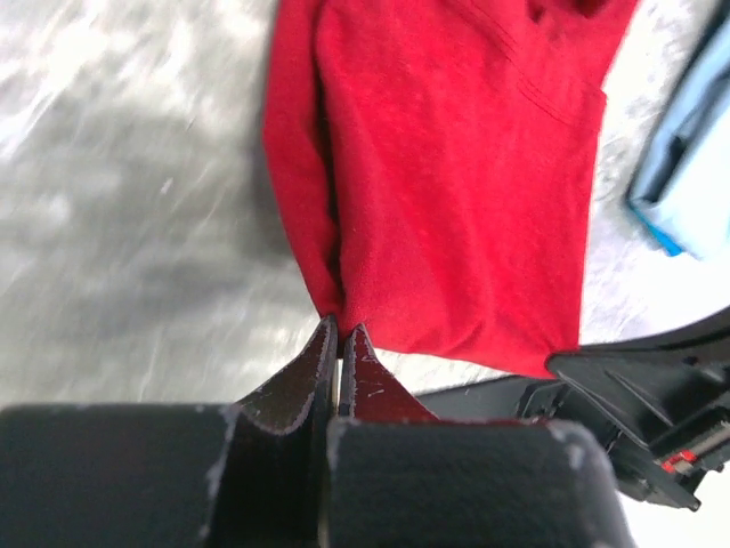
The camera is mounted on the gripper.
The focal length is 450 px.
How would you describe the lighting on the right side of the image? Very bright, partly overexposed
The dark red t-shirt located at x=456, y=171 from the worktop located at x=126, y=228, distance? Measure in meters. ~0.160 meters
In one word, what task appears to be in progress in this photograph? Folding
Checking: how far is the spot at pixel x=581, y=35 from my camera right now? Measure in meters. ~0.287 meters
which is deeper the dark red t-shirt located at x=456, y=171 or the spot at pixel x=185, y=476 The dark red t-shirt located at x=456, y=171
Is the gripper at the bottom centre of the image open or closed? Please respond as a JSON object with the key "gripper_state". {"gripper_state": "closed"}
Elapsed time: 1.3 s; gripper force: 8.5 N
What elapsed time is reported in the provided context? 1.3 s
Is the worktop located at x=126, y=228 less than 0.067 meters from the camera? No
